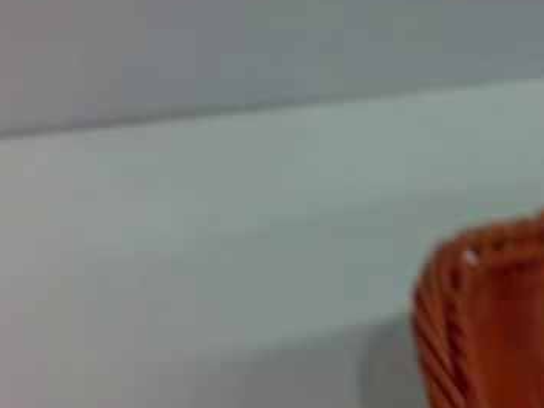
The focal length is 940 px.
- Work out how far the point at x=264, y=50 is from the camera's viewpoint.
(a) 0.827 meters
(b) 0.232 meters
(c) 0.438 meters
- c
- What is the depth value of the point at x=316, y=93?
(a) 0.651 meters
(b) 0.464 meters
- b
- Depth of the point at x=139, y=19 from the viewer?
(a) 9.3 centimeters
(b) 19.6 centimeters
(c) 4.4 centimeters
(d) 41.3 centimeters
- d
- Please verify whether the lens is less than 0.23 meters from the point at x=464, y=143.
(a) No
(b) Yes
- a
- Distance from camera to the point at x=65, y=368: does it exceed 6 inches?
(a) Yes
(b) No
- a
